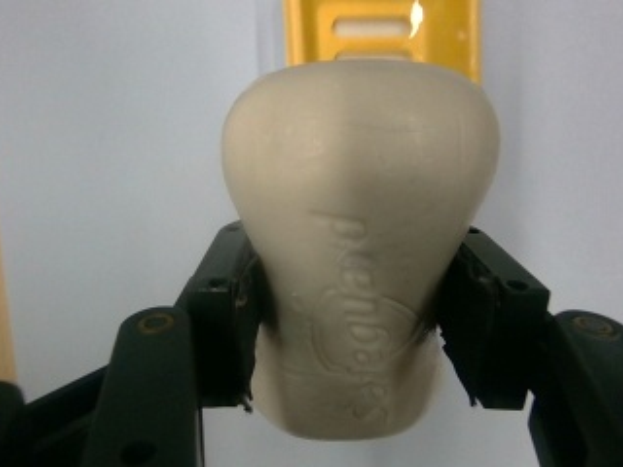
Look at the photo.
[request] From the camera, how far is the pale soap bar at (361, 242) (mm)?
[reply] 67 millimetres
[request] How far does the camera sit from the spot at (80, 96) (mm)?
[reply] 217 millimetres
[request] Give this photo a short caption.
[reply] Robot gripper holding a bar of soap
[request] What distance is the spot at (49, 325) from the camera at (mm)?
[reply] 229 millimetres
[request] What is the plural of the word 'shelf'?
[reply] The plural of 'shelf' is 'shelves'.
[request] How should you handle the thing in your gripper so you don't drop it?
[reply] Grip its narrow middle firmly but gently.
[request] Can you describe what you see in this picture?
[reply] A black gripper holds a cream-coloured bar of soap with raised lettering over a pale surface, with a yellow slotted plastic item behind it.
